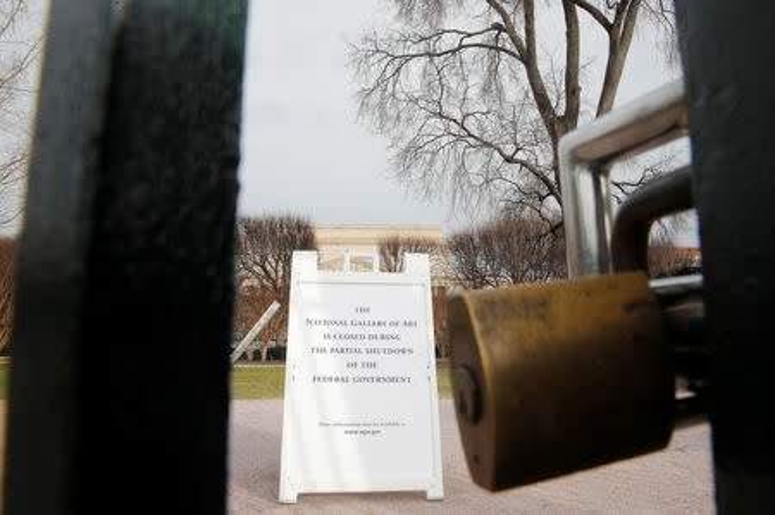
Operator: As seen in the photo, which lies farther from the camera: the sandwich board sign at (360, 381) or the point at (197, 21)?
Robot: the sandwich board sign at (360, 381)
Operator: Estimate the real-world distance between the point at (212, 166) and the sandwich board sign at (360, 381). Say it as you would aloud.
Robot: seven feet
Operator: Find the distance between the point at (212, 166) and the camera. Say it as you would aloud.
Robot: six feet
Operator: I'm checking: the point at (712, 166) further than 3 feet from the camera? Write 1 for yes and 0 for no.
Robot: 1
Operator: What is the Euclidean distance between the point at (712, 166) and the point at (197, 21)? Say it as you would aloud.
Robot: four feet
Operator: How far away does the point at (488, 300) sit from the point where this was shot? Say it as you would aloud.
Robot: six feet
